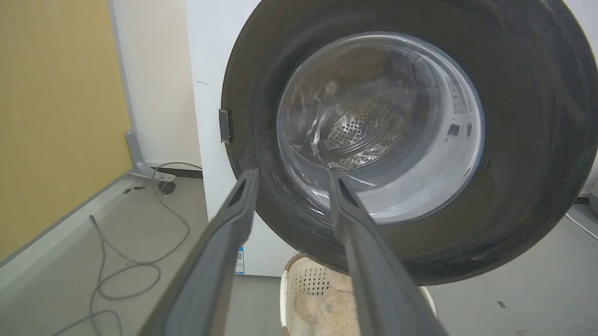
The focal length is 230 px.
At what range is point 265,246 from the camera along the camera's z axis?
1.879 ft

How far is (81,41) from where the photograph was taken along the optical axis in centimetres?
69.7

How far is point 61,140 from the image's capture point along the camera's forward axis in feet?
2.24

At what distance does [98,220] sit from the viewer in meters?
0.81

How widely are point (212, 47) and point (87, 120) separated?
0.70 meters

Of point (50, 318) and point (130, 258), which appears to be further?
point (130, 258)

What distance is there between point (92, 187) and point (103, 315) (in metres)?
0.48

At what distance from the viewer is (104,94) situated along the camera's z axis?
0.82m

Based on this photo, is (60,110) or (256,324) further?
(60,110)

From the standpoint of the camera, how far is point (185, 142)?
1.02m

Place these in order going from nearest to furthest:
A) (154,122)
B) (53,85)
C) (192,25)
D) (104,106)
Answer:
(192,25), (53,85), (104,106), (154,122)

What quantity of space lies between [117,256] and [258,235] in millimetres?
493

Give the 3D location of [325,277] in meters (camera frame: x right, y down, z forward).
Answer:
(0.069, 0.289, 0.566)

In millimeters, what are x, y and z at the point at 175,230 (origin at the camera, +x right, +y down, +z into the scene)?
(-431, 245, 800)

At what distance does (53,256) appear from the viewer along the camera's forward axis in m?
0.66

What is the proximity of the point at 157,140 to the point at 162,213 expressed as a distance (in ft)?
1.16

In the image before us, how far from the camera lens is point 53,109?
644 mm

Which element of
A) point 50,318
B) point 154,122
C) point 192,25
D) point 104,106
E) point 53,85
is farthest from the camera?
point 154,122

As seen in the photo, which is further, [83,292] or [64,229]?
[64,229]

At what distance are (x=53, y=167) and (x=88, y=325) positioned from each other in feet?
1.56

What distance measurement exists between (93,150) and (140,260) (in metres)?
0.45

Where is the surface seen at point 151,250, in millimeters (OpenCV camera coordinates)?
(-466, 285, 715)

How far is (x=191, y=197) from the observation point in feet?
3.21
